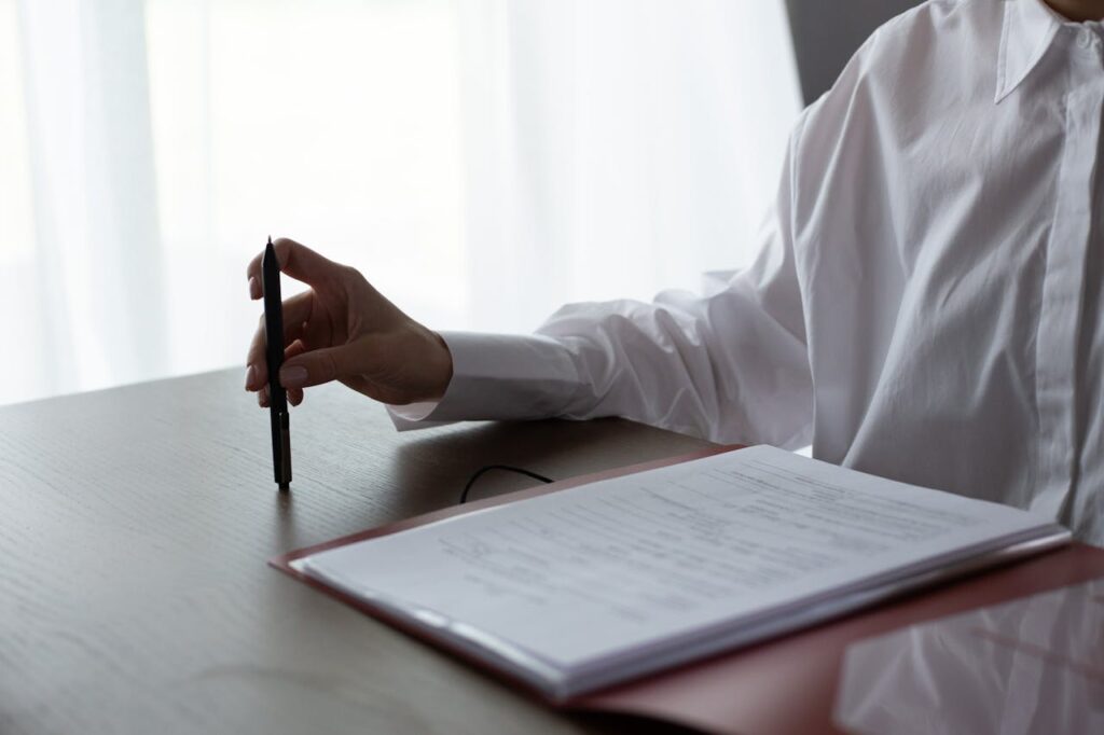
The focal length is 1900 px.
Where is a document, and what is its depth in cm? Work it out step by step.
Location: (665, 563)
Endpoints: (302, 568), (1052, 524)
Span in the image = √((1052 - 302)² + (568 - 524)²) = 751 px
Actual span ≈ 34.1 cm
Depth = focal length × actual span / span in the image = 1900 × 34.1 / 751 = 86.3 cm
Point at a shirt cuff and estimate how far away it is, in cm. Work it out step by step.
Location: (498, 380)
Endpoints: (387, 407), (573, 363)
Span in the image = √((573 - 387)² + (407 - 363)²) = 191 px
Actual span ≈ 11.7 cm
Depth = focal length × actual span / span in the image = 1900 × 11.7 / 191 = 116.4 cm
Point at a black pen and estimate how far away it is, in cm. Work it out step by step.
Location: (276, 363)
Endpoints: (270, 237), (283, 489)
Span in the image = √((283 - 270)² + (489 - 237)²) = 252 px
Actual span ≈ 13.6 cm
Depth = focal length × actual span / span in the image = 1900 × 13.6 / 252 = 102.5 cm
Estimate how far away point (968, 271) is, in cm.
119.5
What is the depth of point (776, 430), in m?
1.356
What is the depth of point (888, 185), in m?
1.276
